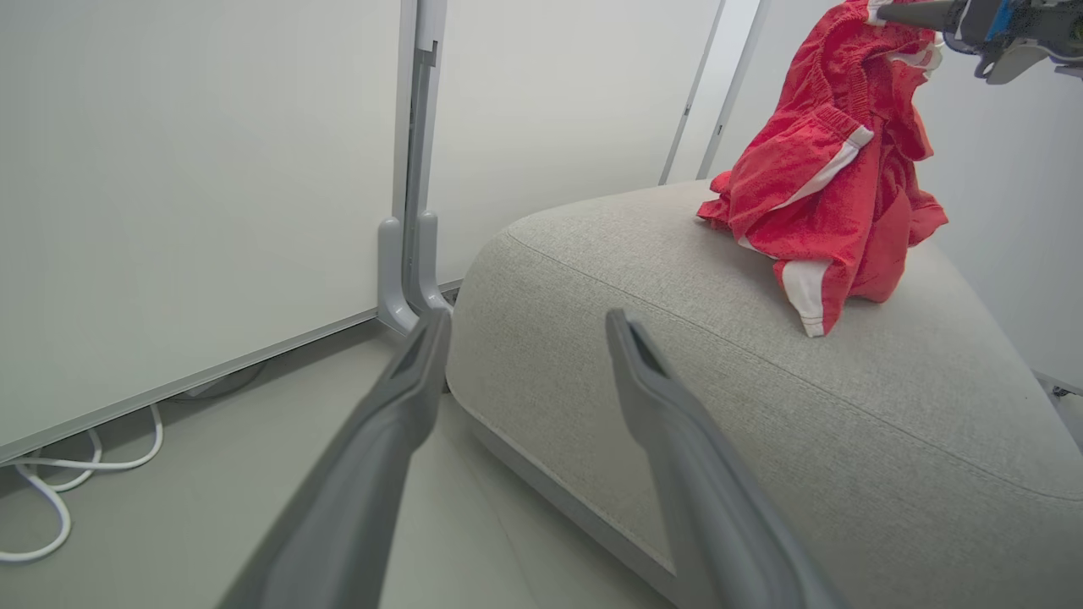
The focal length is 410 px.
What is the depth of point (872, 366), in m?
0.301
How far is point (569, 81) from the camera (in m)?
0.877
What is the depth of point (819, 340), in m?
0.321
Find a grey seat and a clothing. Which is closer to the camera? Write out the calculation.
Grey seat: pixel (889, 421), depth ≈ 27.4 cm
Clothing: pixel (821, 204), depth ≈ 36.4 cm
Comparison: 27.4 < 36.4
Closer: grey seat
